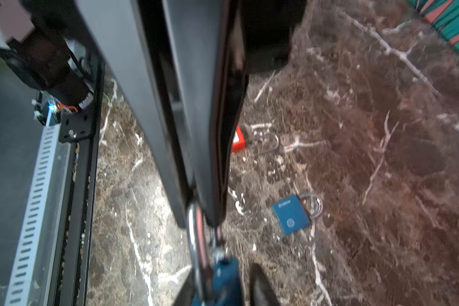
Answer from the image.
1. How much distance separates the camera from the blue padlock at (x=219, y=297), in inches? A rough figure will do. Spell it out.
Three inches.
